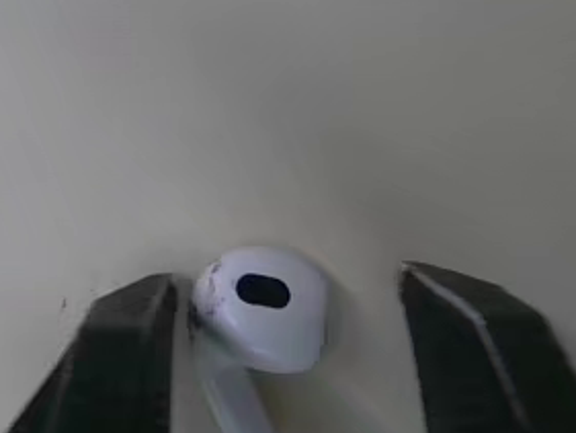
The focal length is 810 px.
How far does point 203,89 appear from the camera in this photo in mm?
101

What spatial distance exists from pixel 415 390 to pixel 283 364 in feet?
0.059

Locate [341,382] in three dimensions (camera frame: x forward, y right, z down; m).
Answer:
(0.104, 0.007, 0.021)

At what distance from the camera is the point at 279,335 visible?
3.86 inches

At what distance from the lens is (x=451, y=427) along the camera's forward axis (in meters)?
0.084

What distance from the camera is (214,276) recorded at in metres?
0.100

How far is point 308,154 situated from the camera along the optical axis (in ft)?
0.334

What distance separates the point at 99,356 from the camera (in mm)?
74

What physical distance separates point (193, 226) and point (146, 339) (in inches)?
1.08

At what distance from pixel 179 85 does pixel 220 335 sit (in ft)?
0.104

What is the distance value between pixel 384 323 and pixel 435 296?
16 millimetres

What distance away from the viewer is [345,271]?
10.3cm

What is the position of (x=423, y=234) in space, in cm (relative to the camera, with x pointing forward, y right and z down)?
(10.3, 1.7, 0.2)

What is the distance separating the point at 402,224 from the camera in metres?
0.103

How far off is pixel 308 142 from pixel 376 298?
22 mm

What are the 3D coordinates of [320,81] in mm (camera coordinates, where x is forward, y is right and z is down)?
(101, 4, -17)

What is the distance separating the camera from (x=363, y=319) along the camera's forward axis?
104 mm
